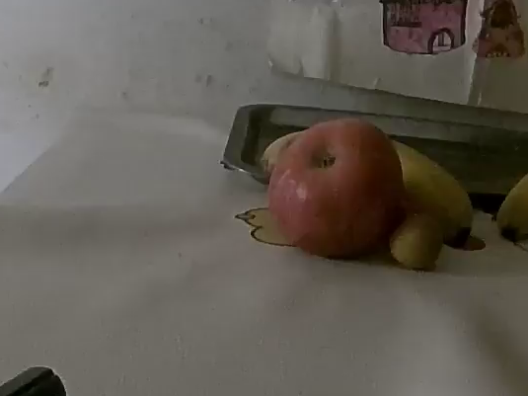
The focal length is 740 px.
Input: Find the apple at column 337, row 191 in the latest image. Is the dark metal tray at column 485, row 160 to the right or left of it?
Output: right
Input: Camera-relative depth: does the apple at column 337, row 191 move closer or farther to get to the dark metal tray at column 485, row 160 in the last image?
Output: farther
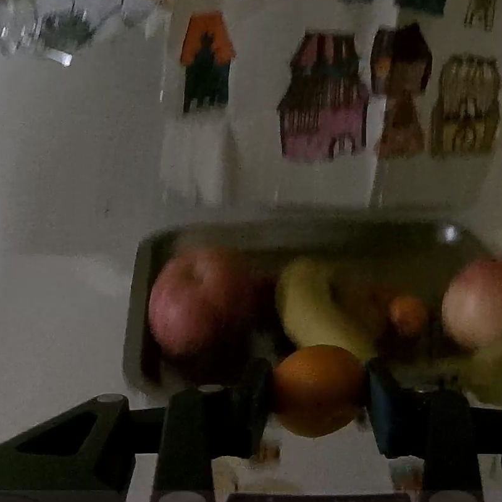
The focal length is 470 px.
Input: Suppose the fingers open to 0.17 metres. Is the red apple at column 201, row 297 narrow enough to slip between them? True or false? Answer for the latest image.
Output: true
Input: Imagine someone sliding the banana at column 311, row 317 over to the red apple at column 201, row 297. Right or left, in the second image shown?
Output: left
